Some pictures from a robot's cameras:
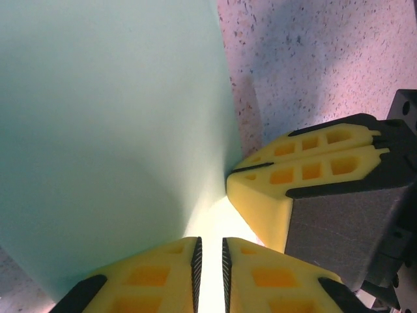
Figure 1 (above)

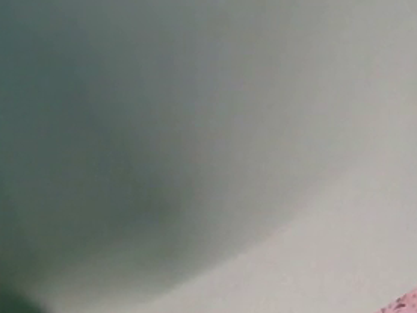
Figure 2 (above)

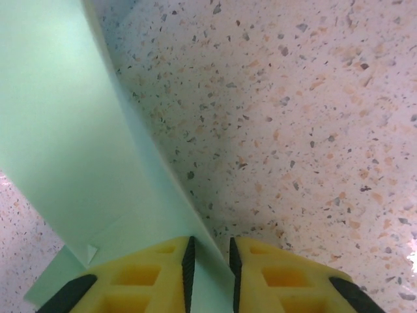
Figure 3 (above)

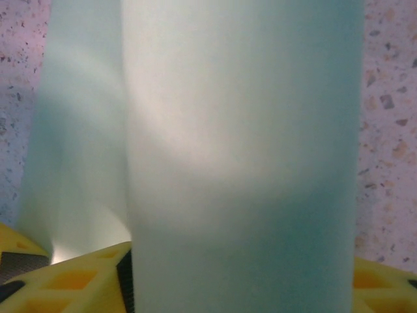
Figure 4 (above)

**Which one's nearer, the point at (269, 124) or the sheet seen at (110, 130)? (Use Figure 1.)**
the sheet seen at (110, 130)

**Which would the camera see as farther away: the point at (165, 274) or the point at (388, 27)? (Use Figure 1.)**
the point at (388, 27)

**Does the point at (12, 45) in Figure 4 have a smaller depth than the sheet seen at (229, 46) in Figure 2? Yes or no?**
no

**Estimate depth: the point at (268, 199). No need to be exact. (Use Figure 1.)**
10cm

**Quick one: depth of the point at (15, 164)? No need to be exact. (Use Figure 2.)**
8cm

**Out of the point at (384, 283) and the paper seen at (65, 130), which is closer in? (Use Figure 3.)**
the point at (384, 283)

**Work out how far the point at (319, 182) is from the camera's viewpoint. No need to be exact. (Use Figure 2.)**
11cm

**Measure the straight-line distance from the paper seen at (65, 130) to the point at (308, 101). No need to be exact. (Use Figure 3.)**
11cm

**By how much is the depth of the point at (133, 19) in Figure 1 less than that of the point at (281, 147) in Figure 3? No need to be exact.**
2cm

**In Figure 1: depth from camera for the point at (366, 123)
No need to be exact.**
11cm

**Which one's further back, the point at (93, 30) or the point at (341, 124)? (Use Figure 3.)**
the point at (93, 30)

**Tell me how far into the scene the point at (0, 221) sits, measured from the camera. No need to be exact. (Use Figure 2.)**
8cm

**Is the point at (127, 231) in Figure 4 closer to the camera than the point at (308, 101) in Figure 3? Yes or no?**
no

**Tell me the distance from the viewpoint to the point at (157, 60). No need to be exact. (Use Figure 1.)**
8cm

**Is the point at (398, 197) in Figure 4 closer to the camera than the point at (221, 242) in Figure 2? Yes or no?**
yes

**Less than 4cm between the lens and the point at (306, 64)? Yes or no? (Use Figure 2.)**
no

